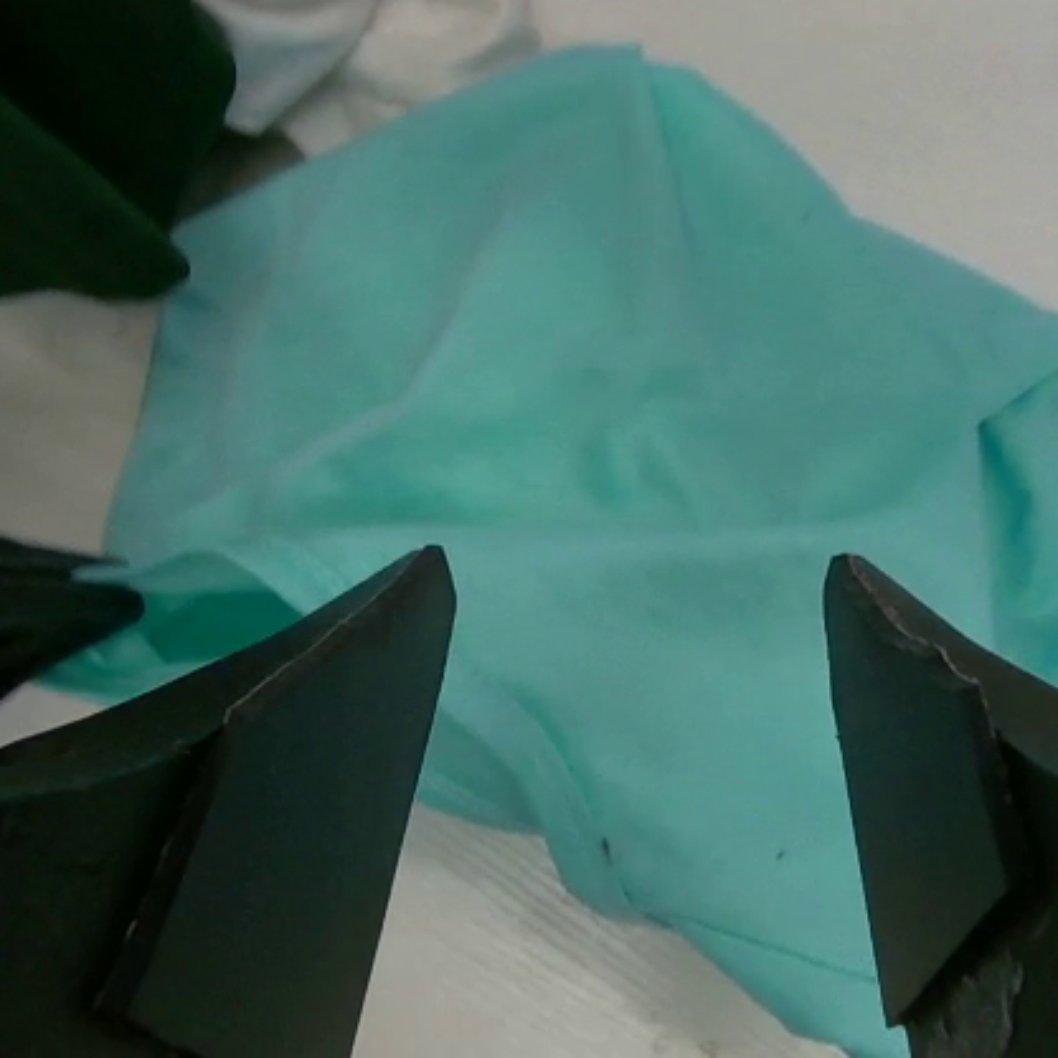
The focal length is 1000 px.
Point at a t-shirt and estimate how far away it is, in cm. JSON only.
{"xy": [678, 501], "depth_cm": 30.0}
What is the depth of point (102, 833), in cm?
6.1
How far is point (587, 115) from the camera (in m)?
0.321
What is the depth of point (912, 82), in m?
0.380
